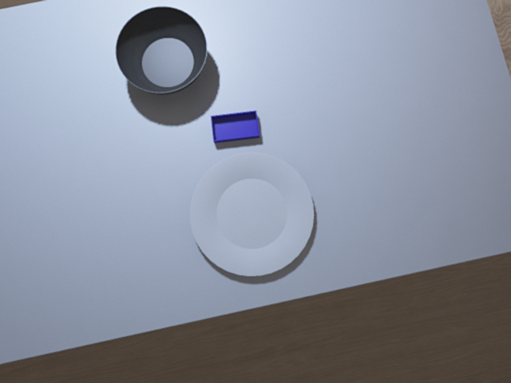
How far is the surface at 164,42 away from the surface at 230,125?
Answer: 0.238 meters
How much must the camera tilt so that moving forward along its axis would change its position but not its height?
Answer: 83°
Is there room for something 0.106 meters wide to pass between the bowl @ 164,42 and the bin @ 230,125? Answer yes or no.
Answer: no
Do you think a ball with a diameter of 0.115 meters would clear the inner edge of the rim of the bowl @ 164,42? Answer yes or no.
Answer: yes
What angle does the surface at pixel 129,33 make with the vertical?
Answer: 23°
